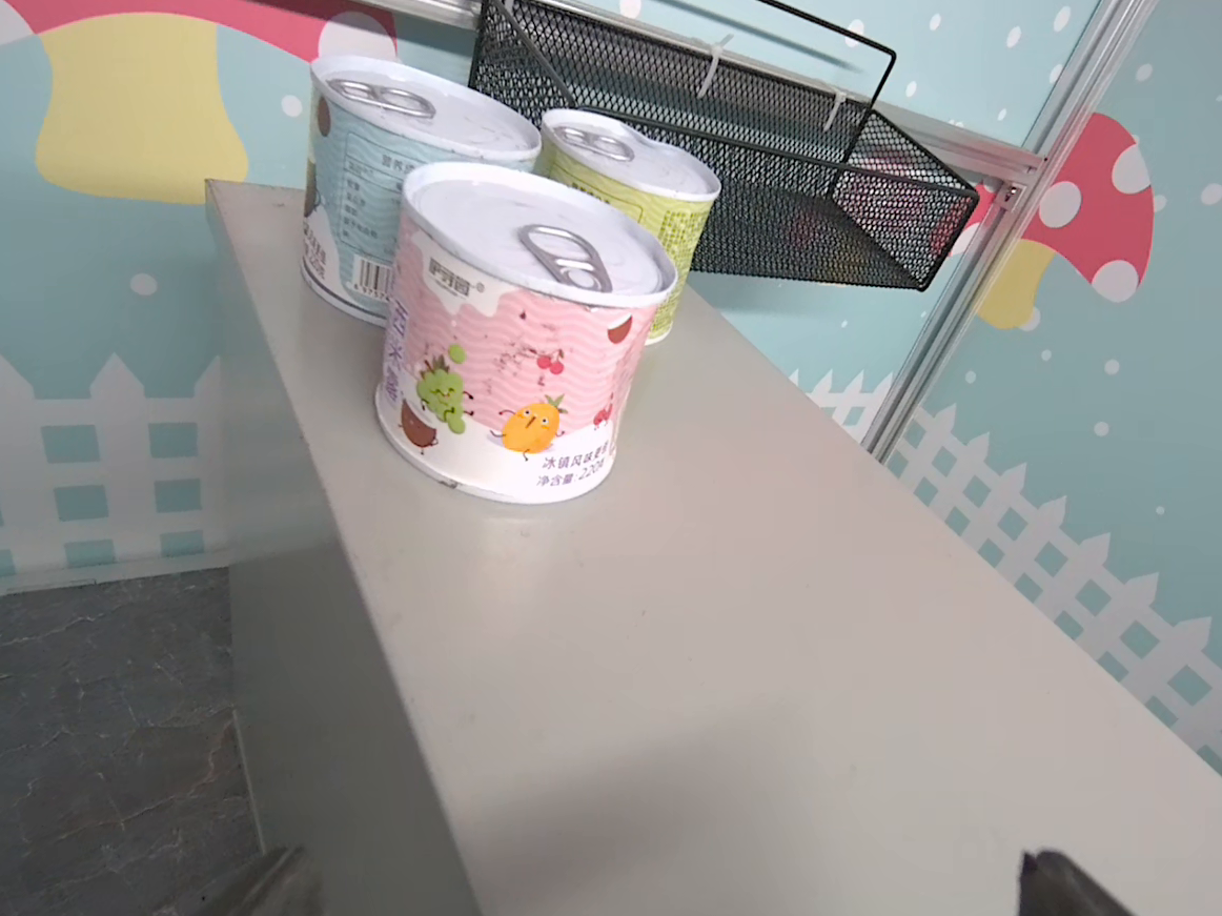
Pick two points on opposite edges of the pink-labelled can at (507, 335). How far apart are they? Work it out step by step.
Actual size: about 6.4 cm
Edge pixels: (391, 297), (632, 377)
Size in the image = sqrt((632 - 391)^2 + (377 - 297)^2) = 254 px
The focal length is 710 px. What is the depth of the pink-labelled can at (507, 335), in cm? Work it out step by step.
Depth = focal length * actual size / size in the image = 710 * 6.4 / 254 = 17.9 cm
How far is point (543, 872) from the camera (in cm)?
12.6
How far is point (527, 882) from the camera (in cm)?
12.4
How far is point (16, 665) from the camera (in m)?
0.465
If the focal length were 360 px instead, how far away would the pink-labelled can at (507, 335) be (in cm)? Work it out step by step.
Depth = focal length * actual size / size in the image = 360 * 6.4 / 254 = 9.1 cm
